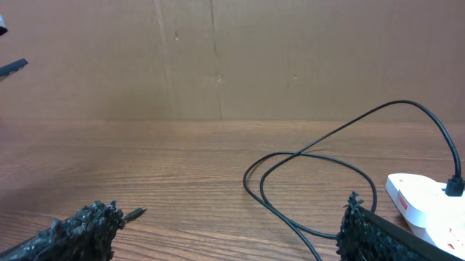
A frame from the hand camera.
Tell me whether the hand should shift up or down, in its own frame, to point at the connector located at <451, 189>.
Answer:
down
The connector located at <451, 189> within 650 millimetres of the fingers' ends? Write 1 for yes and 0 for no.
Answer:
1
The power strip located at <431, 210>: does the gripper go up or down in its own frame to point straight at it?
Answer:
down
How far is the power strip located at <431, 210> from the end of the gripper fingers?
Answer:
roughly 277 millimetres
